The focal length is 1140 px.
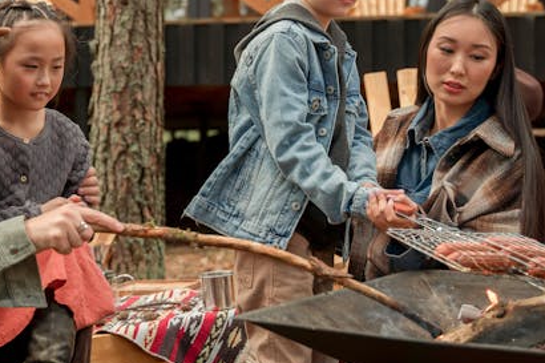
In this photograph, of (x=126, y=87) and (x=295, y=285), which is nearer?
(x=295, y=285)

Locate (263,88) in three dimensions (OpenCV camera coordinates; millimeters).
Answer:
(-25, -267, 3264)

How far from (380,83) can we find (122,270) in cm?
173

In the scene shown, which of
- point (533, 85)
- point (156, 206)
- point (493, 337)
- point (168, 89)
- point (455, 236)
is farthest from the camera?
point (168, 89)

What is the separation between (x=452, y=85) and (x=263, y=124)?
644 mm

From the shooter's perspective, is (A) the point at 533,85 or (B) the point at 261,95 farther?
(A) the point at 533,85

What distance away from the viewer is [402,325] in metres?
2.70

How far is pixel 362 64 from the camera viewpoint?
8.33 m

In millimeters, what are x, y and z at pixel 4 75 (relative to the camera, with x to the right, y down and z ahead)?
(-769, -305, 3221)

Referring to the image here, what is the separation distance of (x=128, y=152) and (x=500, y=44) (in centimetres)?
264

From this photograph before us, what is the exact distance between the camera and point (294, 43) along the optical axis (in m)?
3.27

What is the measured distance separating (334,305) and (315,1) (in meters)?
1.11

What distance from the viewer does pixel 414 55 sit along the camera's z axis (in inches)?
327

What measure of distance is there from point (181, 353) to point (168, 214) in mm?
5905

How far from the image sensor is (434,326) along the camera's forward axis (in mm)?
2744

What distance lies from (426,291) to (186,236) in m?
0.74

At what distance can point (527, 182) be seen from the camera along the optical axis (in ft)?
11.0

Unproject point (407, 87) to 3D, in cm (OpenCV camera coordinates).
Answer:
(62, -44, 532)

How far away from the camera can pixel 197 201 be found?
3366 millimetres

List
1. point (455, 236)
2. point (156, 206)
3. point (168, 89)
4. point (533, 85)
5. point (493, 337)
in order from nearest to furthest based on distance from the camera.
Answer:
point (493, 337) < point (455, 236) < point (533, 85) < point (156, 206) < point (168, 89)

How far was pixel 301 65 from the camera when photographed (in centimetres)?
329

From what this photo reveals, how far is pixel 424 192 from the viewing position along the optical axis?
11.8 ft

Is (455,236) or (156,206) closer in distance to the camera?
(455,236)
